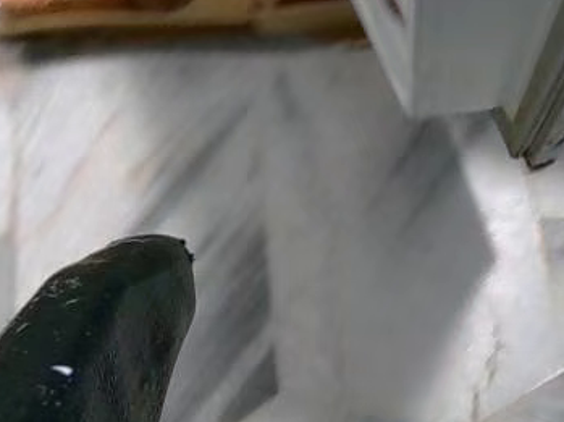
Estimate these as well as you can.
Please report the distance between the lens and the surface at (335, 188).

782 millimetres

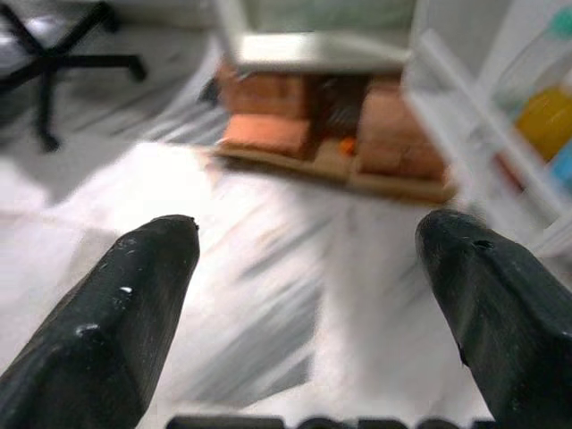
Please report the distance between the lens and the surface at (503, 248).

71 millimetres

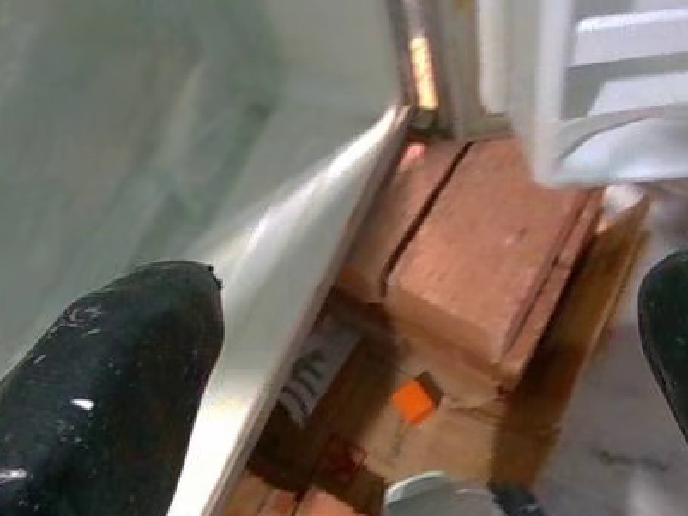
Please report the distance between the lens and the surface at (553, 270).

475 millimetres

